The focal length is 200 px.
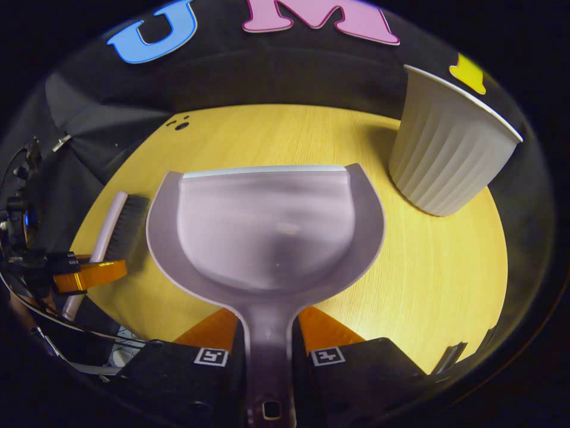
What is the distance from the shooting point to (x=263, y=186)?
178 mm

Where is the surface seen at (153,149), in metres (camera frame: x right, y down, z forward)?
(-0.335, -0.195, 0.379)

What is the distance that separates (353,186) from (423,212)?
0.586 feet

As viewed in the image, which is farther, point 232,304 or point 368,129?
point 368,129

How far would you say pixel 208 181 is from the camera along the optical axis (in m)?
0.177

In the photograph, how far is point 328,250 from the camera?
162 mm

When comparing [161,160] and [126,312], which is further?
[161,160]

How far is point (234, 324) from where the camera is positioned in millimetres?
96

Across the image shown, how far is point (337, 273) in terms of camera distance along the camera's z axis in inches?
5.64

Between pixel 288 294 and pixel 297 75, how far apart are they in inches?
18.53

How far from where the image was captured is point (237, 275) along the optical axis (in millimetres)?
152

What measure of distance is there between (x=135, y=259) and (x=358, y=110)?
61.8 cm

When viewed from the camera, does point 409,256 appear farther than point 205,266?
Yes

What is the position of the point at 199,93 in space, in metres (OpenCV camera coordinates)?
(-0.227, -0.387, 0.386)

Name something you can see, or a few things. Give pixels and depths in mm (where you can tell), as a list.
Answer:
- dustpan [266,229]: 172 mm
- ribbed white garbage bin [447,151]

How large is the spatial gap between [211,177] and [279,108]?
37.9cm

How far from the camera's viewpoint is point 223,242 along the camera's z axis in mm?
165

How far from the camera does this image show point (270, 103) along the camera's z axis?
0.442 metres
